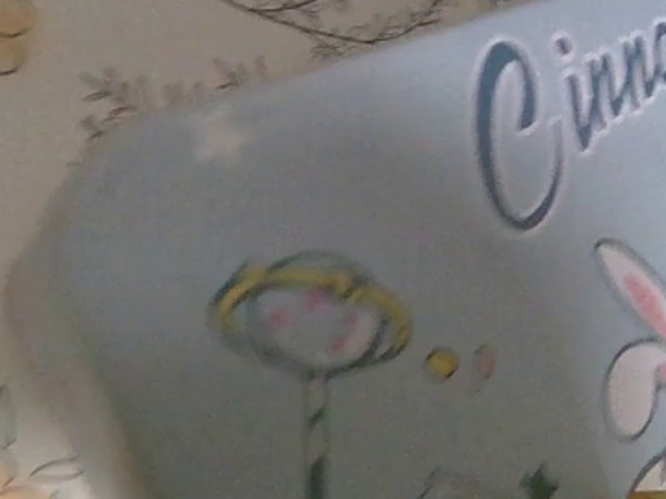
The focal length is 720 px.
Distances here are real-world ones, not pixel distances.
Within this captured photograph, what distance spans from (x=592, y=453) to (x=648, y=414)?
0.012m

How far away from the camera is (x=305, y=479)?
81mm

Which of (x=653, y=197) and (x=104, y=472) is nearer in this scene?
(x=653, y=197)

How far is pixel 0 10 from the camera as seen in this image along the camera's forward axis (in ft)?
0.439

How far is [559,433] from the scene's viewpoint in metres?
0.095

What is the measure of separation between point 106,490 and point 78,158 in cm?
6.3

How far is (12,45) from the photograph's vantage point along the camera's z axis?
0.440 ft

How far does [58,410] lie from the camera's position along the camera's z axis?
0.130m

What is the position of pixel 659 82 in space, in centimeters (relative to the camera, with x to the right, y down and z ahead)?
(4.9, -2.5, 10.9)

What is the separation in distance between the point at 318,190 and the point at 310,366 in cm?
2.1

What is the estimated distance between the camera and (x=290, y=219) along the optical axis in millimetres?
84

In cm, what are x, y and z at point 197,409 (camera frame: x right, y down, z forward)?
(-1.5, 1.7, 7.8)

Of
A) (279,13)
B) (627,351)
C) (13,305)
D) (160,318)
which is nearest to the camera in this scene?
(160,318)

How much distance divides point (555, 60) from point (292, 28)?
79 mm

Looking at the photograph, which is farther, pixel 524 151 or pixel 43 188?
pixel 43 188

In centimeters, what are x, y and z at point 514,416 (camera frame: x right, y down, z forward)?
(2.3, 2.2, 9.3)

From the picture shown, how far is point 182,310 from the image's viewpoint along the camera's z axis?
0.078m

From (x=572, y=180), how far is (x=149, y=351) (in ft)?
0.200

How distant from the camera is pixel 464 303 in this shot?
91mm

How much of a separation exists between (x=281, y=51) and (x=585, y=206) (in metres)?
0.086

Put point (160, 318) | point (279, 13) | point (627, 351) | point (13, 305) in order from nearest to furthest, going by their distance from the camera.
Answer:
point (160, 318)
point (627, 351)
point (13, 305)
point (279, 13)

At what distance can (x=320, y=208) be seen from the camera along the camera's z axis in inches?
3.35

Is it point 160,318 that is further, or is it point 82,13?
point 82,13
